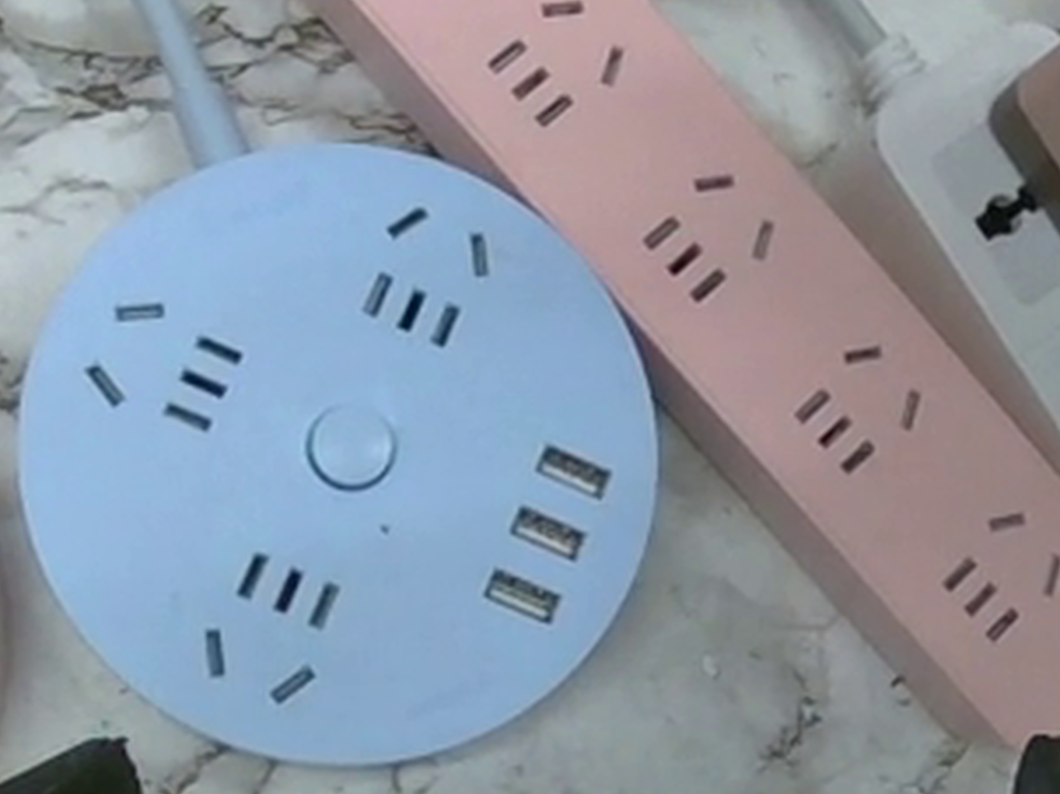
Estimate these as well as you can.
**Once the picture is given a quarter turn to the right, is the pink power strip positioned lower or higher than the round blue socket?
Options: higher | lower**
lower

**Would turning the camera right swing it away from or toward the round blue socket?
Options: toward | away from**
away from

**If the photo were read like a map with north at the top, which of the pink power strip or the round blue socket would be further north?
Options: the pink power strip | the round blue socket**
the pink power strip

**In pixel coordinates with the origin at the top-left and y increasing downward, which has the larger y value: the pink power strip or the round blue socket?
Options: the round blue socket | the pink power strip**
the round blue socket

